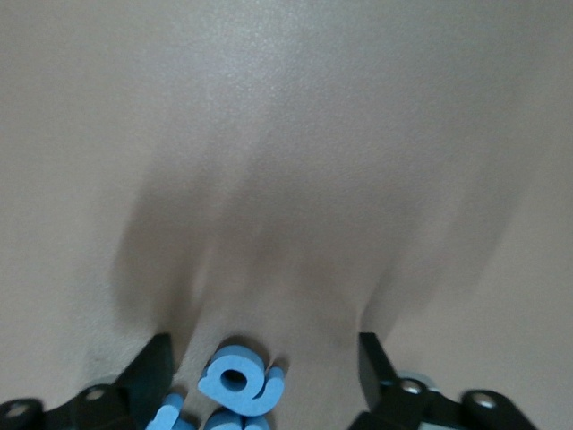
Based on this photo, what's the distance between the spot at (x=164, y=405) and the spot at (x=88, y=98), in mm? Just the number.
125
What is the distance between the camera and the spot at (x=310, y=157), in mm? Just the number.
136
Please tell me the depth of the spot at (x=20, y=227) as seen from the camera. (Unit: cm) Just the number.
13.2
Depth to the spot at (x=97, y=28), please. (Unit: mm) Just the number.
123
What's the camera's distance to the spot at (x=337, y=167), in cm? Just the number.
13.8
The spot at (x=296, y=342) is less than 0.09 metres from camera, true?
No
